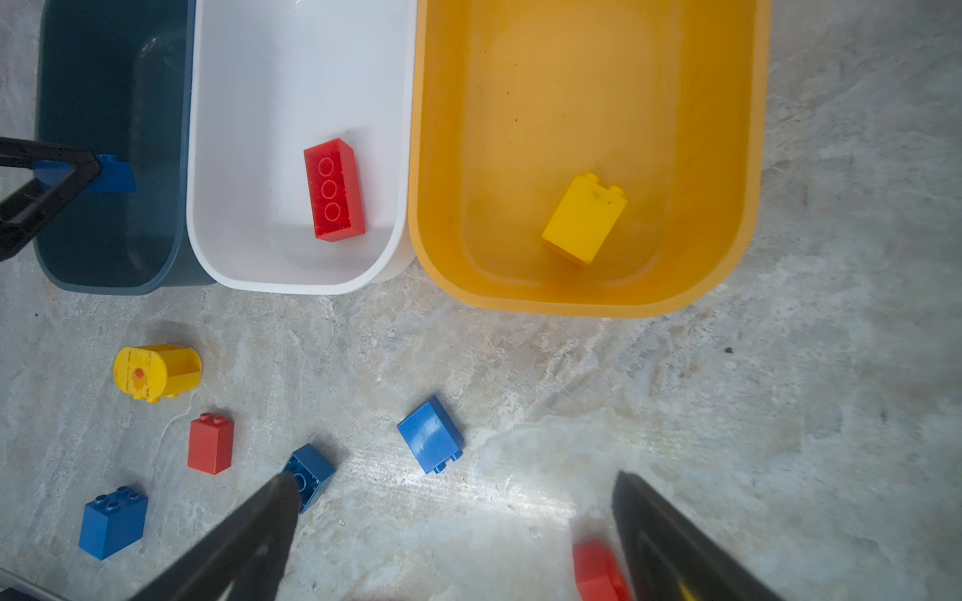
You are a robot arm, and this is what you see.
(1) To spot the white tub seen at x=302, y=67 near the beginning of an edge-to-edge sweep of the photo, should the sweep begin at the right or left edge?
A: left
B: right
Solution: A
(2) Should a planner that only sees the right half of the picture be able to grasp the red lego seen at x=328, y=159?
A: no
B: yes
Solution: A
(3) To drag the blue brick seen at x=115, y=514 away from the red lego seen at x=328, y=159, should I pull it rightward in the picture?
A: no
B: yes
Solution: A
